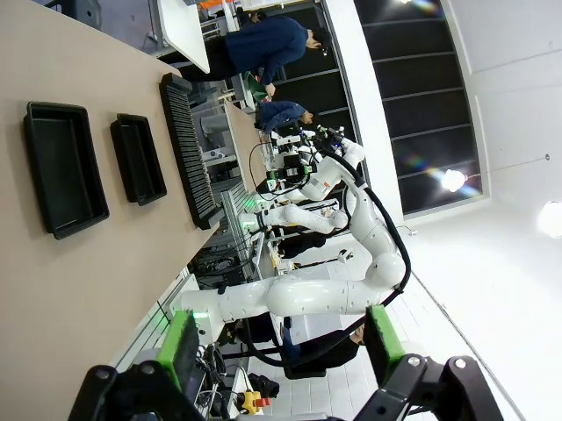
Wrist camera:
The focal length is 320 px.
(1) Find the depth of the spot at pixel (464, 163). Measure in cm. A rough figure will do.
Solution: 487
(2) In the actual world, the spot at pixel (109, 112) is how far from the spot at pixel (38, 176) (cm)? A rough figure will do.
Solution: 28
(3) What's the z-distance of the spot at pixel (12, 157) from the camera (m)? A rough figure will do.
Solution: 0.30
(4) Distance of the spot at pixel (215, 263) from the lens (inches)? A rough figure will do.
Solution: 90
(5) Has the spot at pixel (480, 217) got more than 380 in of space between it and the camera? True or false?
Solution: False.
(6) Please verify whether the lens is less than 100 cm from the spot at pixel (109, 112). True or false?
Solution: True.
